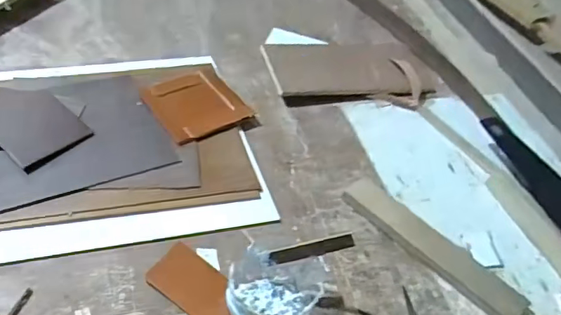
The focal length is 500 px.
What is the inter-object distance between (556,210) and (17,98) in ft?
2.373

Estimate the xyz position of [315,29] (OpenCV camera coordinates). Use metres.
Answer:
(0.053, -0.225, 0.930)

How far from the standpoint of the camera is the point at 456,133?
79.2 cm

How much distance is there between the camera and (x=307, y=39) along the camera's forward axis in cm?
88.1

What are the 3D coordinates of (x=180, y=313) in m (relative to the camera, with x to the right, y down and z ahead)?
(-0.105, 0.164, 0.501)

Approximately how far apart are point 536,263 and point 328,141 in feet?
0.947

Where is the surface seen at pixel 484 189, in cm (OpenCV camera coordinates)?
(25.8, 4.5, 71.5)

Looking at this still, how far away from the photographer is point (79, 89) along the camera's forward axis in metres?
0.677

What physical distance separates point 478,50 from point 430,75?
5.46 inches

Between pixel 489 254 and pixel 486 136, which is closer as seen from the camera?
pixel 489 254

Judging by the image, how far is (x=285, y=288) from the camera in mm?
543

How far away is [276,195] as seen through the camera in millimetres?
646

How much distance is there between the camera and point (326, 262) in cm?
58.7

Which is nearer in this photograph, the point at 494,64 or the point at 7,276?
the point at 7,276

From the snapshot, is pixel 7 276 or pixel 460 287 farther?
pixel 460 287

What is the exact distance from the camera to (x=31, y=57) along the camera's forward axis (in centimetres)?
72.4

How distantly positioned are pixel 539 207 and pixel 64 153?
0.600 metres

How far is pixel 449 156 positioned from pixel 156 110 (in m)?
0.417

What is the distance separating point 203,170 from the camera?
0.640m

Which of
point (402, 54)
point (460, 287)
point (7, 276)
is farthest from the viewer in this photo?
point (402, 54)

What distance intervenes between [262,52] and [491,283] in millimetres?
455

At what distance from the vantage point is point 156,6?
85.1 centimetres

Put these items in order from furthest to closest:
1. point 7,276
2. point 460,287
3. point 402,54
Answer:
point 402,54 → point 460,287 → point 7,276
